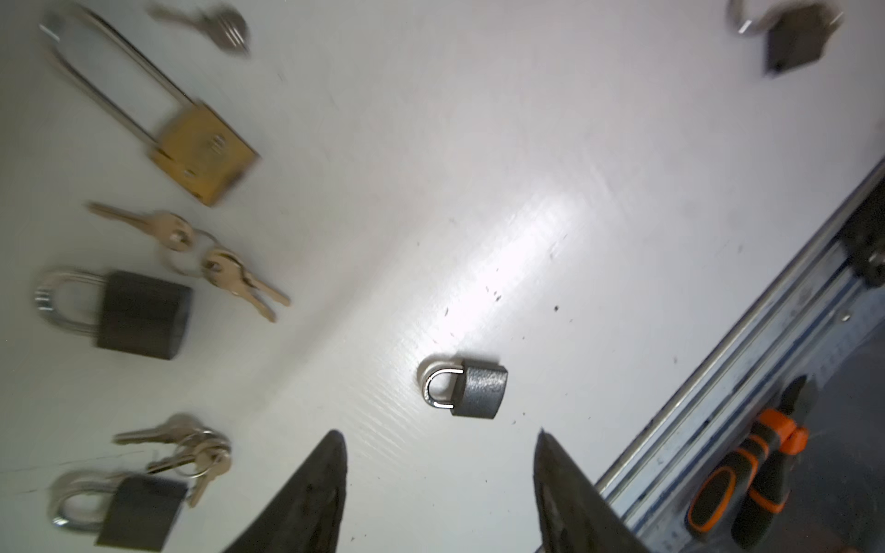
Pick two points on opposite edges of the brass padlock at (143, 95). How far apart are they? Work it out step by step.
Real span ≈ 2.5 cm
Opposite edges: (120, 122), (164, 74)
Apparent span = √((164 − 120)² + (122 − 74)²) = 65 px
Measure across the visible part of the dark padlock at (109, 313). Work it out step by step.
Real span ≈ 3.2 cm
Opposite edges: (104, 348), (117, 271)
Apparent span = √((117 − 104)² + (348 − 271)²) = 78 px
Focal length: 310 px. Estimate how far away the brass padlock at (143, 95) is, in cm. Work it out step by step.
Distance from the camera = focal length × real span / apparent span = 310 × 2.5 / 65 = 11.9 cm
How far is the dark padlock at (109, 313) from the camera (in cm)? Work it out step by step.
Distance from the camera = focal length × real span / apparent span = 310 × 3.2 / 78 = 12.7 cm
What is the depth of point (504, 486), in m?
0.22
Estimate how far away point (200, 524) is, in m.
0.17
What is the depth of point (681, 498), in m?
0.26
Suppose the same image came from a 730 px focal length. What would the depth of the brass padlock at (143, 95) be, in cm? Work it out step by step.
Distance from the camera = focal length × real span / apparent span = 730 × 2.5 / 65 = 28.1 cm
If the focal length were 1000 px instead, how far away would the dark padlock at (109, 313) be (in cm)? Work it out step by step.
Distance from the camera = focal length × real span / apparent span = 1000 × 3.2 / 78 = 41.0 cm
